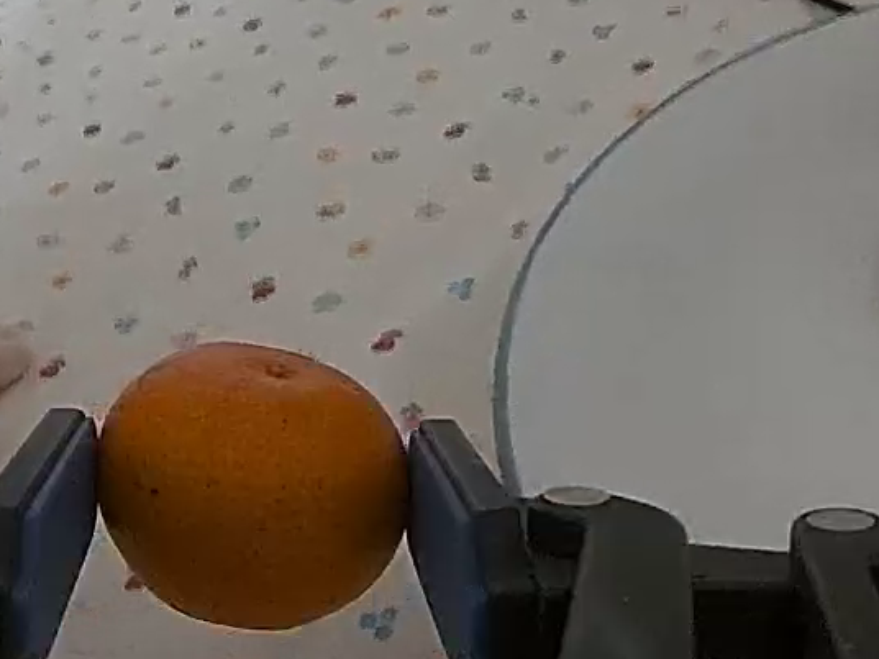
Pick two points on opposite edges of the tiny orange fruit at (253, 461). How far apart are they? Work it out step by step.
Physical size ≈ 3.1 cm
Edge pixels: (253, 346), (253, 628)
Size in the image = 628 - 346 = 282 px
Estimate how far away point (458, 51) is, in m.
0.372
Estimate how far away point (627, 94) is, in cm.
32.1
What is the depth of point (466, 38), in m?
0.378
